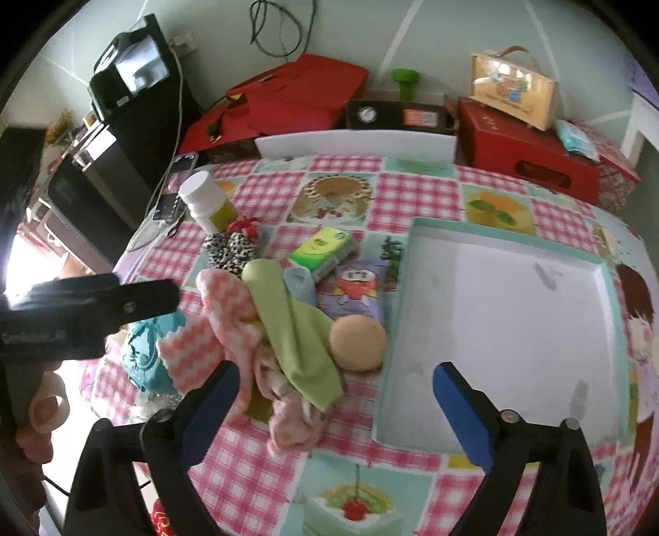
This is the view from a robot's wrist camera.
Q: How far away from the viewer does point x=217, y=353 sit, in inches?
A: Around 8.1 inches.
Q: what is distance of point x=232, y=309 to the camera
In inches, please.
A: The depth is 9.0 inches.
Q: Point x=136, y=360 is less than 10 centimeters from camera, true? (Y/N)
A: N
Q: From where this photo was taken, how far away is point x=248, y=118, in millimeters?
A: Close to 433 millimeters.
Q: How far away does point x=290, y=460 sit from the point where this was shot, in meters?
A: It's 0.191 meters away.
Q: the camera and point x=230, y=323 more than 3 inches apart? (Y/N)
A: Y
